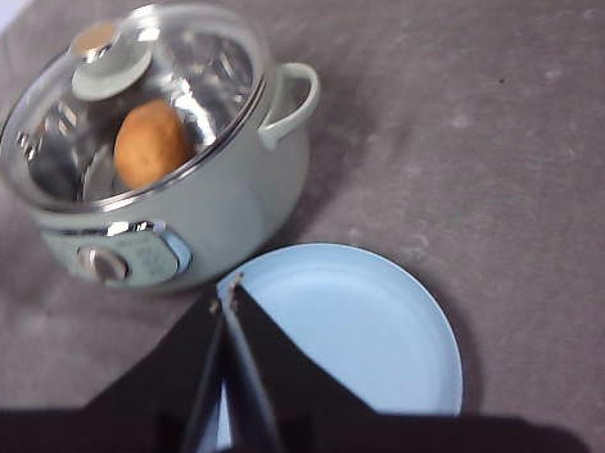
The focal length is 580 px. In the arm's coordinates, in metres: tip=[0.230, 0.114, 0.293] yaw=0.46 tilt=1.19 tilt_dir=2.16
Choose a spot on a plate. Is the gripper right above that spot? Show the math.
Plate: pixel (356, 325)
Spot straight below the gripper: below the image
Gap right in the image ≈ 0.015 m
Gap up in the image ≈ 0.152 m
Image right, in the arm's axes = (cos(yaw), sin(yaw)) = (cos(0.46), sin(0.46)) = (0.896, 0.444)
Image up, in the arm's axes = (-sin(yaw), cos(yaw)) = (-0.444, 0.896)
Move = gap right · image right + gap up · image up = 0.015 · (0.896, 0.444) + 0.152 · (-0.444, 0.896) = (-0.054, 0.143) m
Goal = tip + move = (0.230, 0.114) + (-0.054, 0.143) = (0.176, 0.257) m
Distance to move = √((-0.054)² + 0.143²) = 0.153 m
Lined up (within 0.02 m)? 0.153 ≥ 0.02, so no
